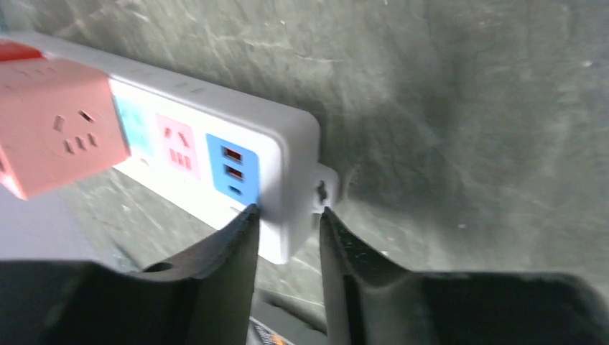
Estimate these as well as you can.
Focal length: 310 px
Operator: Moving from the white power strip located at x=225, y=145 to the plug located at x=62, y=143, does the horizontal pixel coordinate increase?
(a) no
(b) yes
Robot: a
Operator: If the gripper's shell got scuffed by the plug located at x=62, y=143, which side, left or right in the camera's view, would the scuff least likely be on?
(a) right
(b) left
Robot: a
